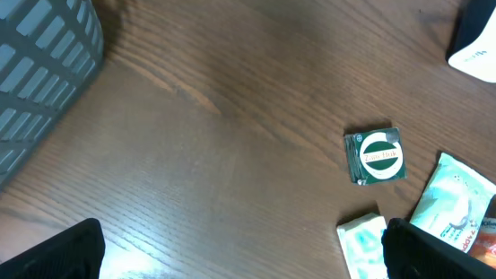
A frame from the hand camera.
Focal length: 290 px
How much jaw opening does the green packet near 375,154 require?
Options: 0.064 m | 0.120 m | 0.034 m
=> 0.064 m
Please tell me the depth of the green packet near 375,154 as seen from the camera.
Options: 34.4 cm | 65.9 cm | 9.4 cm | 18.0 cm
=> 34.4 cm
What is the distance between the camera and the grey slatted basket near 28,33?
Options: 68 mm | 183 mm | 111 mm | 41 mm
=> 183 mm
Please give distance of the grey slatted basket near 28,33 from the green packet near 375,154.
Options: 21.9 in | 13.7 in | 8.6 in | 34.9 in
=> 13.7 in
